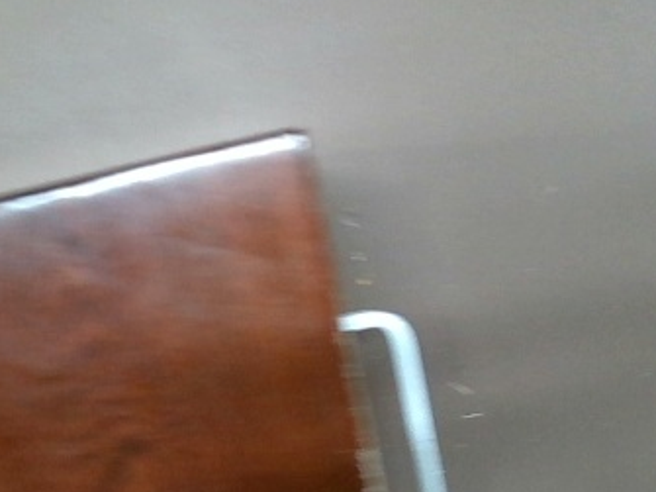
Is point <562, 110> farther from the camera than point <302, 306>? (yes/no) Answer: yes
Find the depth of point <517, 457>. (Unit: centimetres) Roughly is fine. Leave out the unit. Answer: 55
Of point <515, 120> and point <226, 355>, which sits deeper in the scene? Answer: point <515, 120>
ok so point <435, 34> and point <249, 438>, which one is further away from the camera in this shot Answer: point <435, 34>
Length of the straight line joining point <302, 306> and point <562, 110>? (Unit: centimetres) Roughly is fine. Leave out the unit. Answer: 30
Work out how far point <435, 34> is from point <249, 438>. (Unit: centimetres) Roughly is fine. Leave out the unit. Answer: 33
